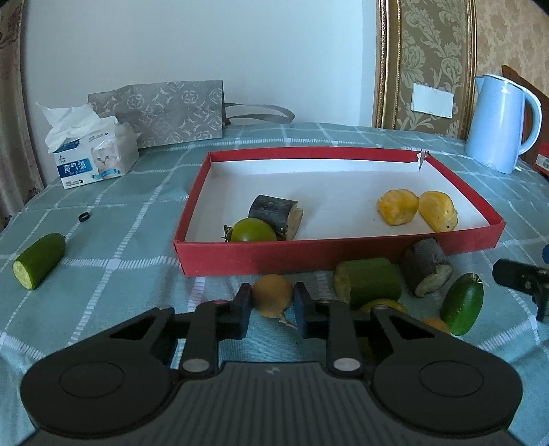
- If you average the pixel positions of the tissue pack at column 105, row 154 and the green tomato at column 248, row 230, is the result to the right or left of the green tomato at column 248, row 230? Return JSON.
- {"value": "left"}
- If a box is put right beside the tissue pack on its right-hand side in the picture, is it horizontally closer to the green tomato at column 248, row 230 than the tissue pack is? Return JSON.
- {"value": "yes"}
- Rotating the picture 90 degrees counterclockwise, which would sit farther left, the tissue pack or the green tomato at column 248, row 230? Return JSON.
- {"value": "the tissue pack"}
